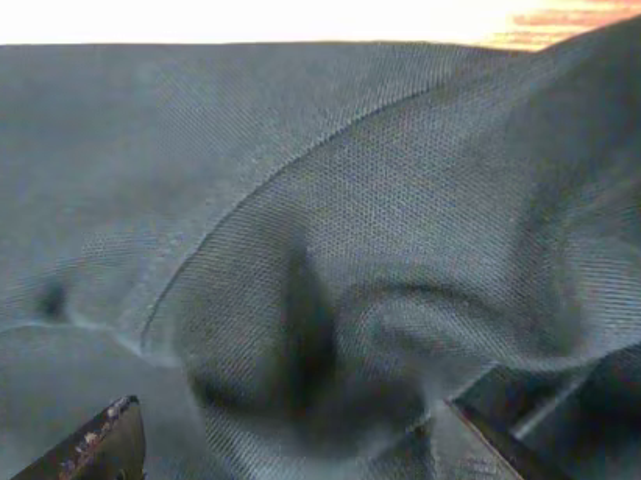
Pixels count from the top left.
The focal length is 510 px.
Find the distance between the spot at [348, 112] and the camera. 120 mm
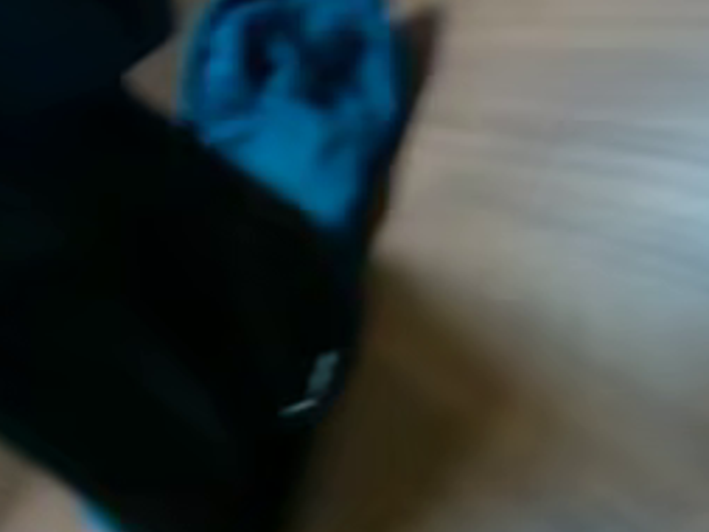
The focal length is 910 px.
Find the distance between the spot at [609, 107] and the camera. 426 mm
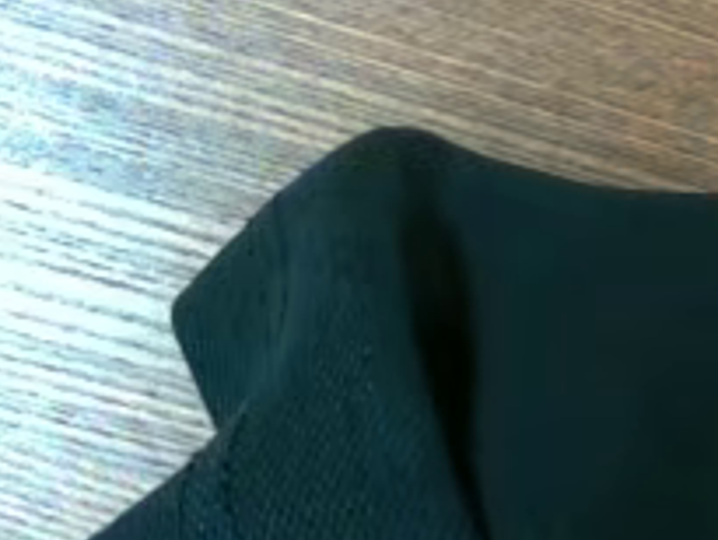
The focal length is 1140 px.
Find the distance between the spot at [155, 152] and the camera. 182 mm
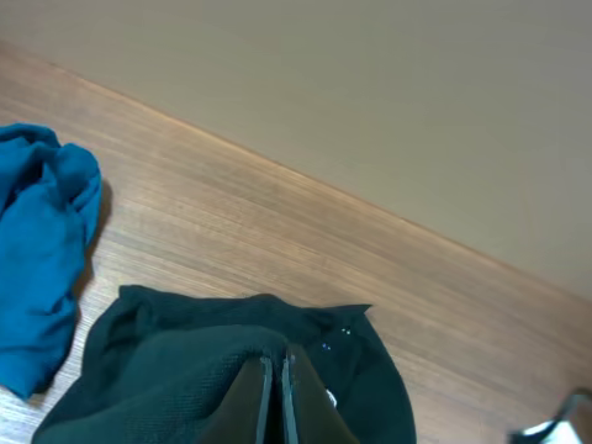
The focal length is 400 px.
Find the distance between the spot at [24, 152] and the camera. 410 mm
